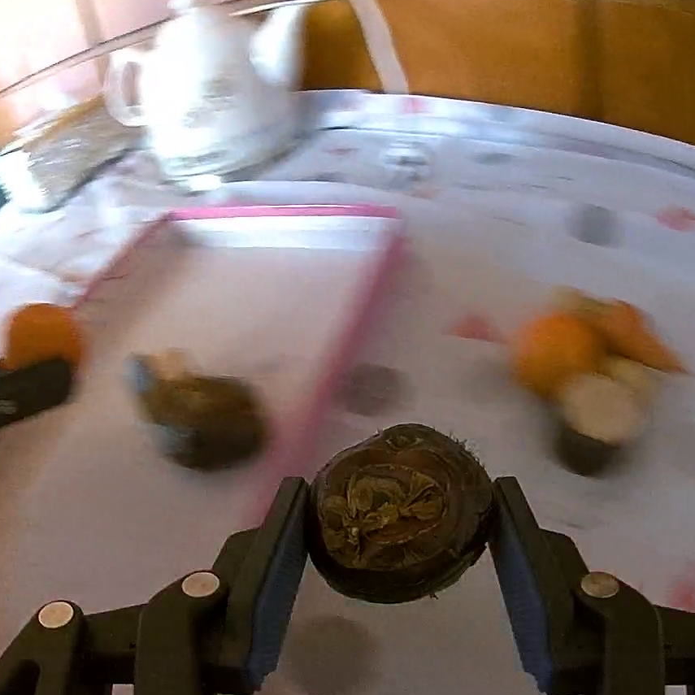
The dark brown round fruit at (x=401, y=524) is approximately 42 millimeters in width.
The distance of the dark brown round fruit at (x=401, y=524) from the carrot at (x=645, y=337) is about 158 millimeters.
